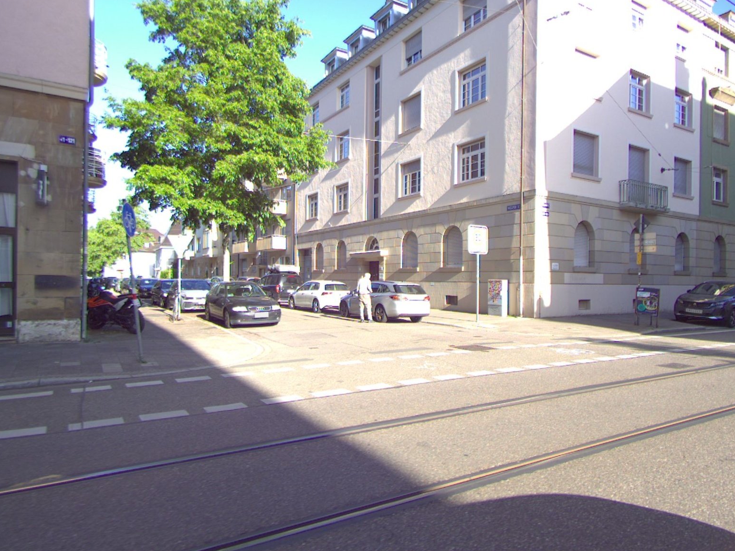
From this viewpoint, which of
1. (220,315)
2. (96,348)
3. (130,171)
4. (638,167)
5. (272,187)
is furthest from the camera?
(272,187)

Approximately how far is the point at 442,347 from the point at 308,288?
41.2ft

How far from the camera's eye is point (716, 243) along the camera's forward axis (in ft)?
87.9

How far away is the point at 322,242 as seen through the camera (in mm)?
32473

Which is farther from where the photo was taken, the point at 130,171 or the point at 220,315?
the point at 130,171

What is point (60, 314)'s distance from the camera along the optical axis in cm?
977

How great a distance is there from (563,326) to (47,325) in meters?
13.8

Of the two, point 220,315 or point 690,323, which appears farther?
point 690,323

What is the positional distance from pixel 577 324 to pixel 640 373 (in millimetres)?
8071

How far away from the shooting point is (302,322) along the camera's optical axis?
584 inches

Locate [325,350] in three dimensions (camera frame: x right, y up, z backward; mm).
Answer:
(-873, -1476, -9629)

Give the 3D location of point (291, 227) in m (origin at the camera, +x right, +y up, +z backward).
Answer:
(-6.06, 3.61, -36.86)

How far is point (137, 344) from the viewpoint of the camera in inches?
382

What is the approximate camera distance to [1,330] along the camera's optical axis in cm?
940

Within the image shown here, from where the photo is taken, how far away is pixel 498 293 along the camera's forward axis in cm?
1900

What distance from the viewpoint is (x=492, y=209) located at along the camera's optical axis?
64.7 ft

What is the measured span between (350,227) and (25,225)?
20.8 m

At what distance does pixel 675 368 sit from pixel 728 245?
24275mm

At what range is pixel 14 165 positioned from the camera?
9.39m

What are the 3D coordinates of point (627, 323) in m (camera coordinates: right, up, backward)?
(8.41, -1.50, -15.66)

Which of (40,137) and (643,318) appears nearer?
(40,137)

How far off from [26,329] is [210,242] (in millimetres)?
47883

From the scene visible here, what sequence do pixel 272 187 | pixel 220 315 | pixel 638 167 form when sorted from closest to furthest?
pixel 220 315, pixel 638 167, pixel 272 187
